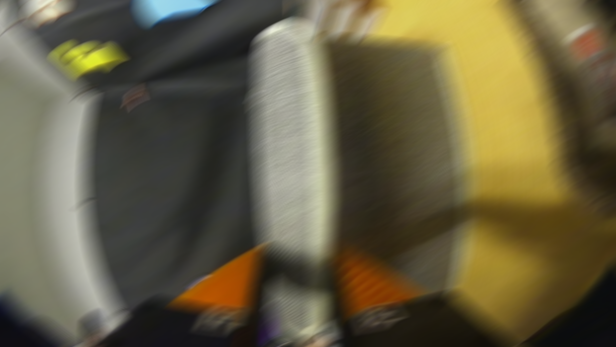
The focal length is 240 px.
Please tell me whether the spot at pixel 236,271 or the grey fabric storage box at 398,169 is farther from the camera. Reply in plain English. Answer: I'd go with the grey fabric storage box at 398,169.
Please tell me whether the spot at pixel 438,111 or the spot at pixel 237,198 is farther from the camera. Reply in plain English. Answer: I'd go with the spot at pixel 237,198.
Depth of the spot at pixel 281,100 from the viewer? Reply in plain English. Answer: The depth is 119 millimeters.
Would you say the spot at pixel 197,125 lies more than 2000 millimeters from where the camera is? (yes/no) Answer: No.
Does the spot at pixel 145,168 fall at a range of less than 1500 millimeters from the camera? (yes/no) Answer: Yes.
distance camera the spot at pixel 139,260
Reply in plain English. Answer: Its depth is about 964 millimeters.
